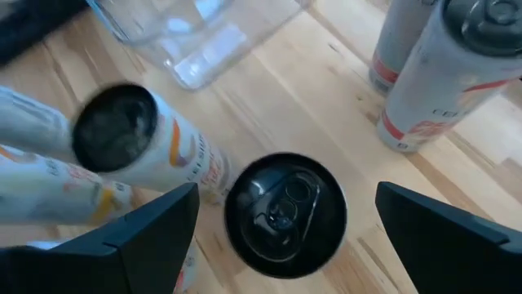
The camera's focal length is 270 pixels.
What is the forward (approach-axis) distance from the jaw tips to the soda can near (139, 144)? The axial distance from the jaws to the soda can near (139, 144) is 3.9 cm.
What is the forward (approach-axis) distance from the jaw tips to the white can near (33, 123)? The axial distance from the jaws to the white can near (33, 123) is 14.9 cm.
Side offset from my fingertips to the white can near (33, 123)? Lining my fingers up with the white can near (33, 123) takes a sideways move of 23.6 cm to the left.
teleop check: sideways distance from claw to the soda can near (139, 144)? Centering the tool tip on the soda can near (139, 144) calls for a sideways translation of 8.0 cm to the left.
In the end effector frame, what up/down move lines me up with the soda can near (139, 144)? In the tool frame, the up-or-down offset from the tool line to the soda can near (139, 144) is 0.7 cm up.
